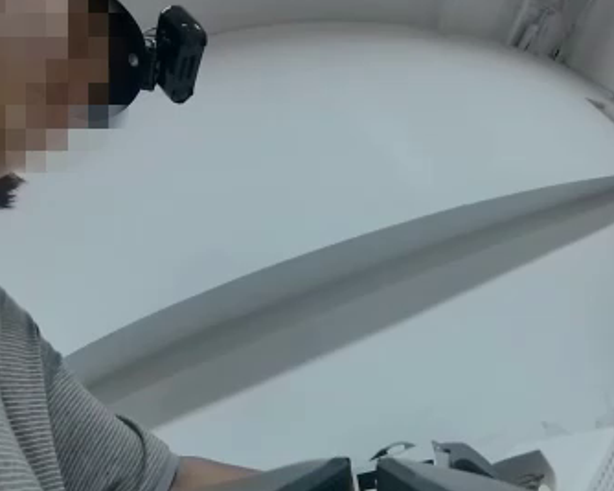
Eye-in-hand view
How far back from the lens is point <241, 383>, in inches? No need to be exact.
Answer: ~21 in
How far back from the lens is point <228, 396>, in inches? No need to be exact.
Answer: ~20 in
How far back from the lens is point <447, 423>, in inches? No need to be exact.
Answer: ~18 in
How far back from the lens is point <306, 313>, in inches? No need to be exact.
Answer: ~24 in
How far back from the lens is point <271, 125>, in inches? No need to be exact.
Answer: ~31 in
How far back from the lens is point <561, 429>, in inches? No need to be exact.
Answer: ~16 in
